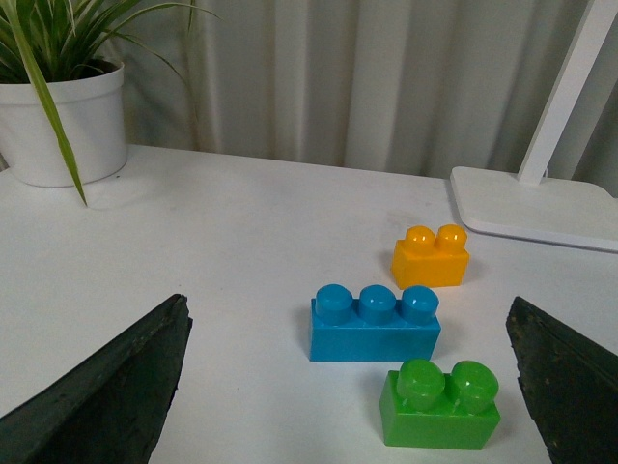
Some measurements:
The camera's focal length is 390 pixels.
How far away does the blue brick at (376, 323) sit from the point where this was shot?
a. 28 cm b. 13 cm c. 6 cm
a
How far away from the viewer does the point at (91, 96) sit?
a. 45 cm b. 20 cm c. 13 cm d. 30 cm
a
What's the camera depth reading for the point at (404, 86)?
a. 59 cm b. 99 cm
a
Is the point at (204, 437) nearer to the point the photo was taken from than the point at (537, 174)?
a. Yes b. No
a
Are the camera and the point at (233, 342) separated by more than 20 cm?
a. No b. Yes
b
Which one's nearer, the point at (435, 176) or the point at (150, 298)?
a. the point at (435, 176) b. the point at (150, 298)
b
Distance between the point at (233, 342) and the point at (537, 174) please
a. 48 cm b. 31 cm
a
